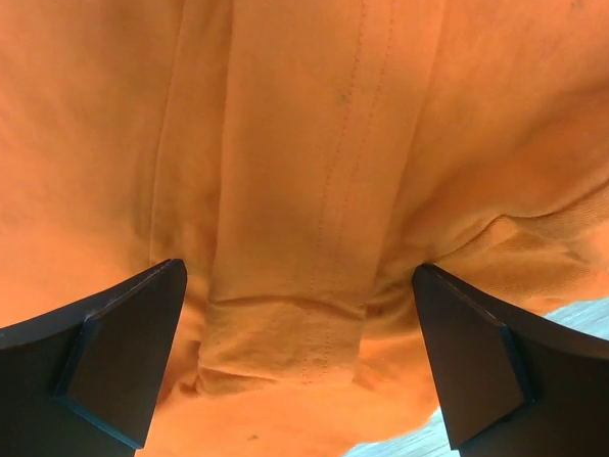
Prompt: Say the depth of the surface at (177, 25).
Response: 11.6 centimetres

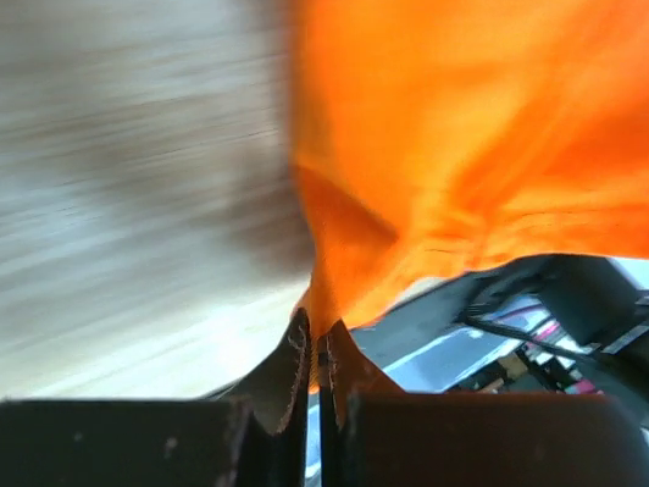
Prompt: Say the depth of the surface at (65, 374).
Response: 14.0 centimetres

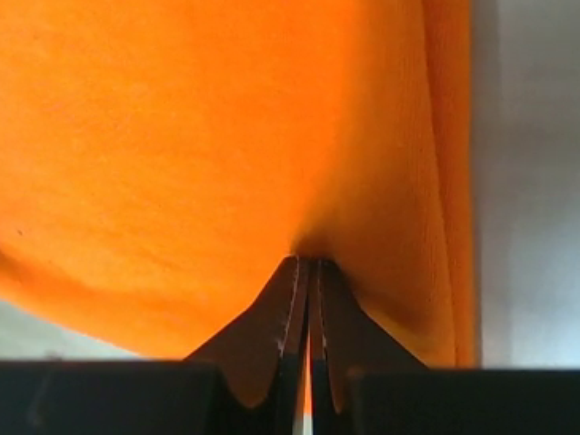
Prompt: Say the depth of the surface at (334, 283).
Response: 12.1 centimetres

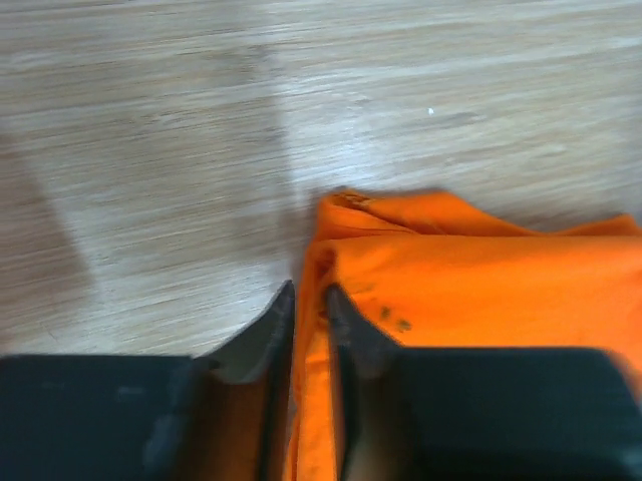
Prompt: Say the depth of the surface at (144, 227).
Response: 14.5 centimetres

